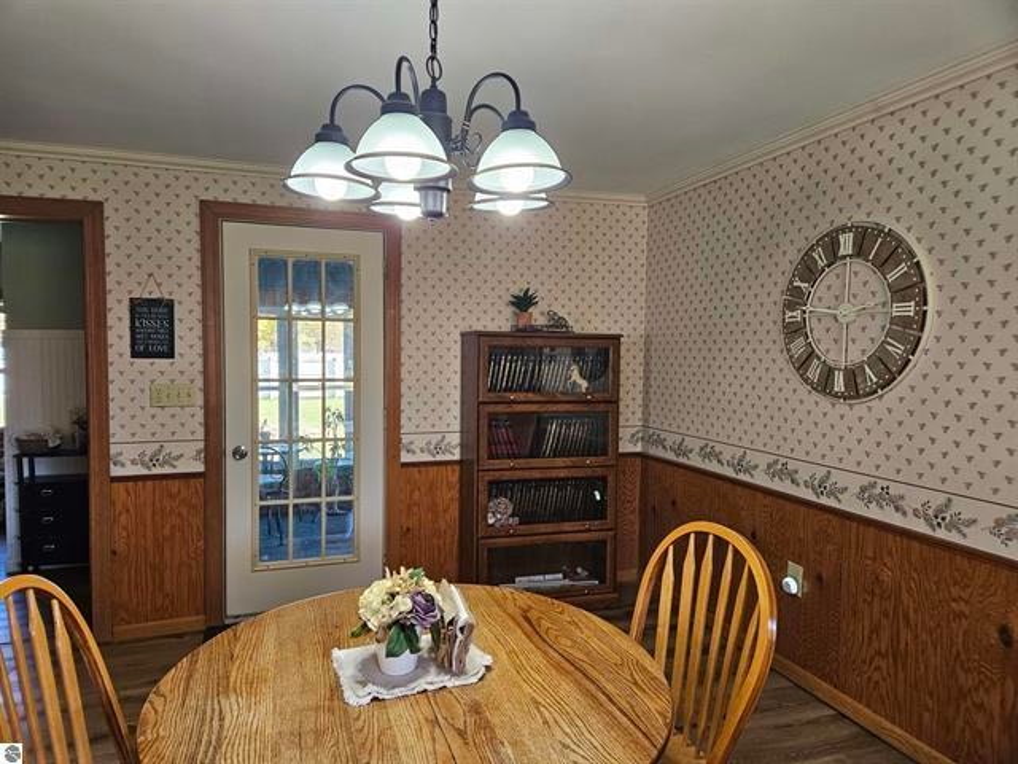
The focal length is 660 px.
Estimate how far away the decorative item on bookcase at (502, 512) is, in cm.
349.8
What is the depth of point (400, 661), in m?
1.422
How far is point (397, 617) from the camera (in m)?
1.398
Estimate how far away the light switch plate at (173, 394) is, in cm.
321.9
